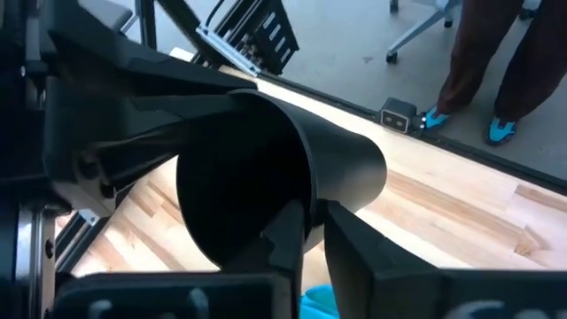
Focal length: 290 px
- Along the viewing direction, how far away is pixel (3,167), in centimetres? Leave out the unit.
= 8
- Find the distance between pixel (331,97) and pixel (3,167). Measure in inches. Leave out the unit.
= 20
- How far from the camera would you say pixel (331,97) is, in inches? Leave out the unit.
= 21
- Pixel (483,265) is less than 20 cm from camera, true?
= No.
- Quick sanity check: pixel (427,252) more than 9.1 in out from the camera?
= Yes.
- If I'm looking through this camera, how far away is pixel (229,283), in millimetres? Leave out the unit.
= 35
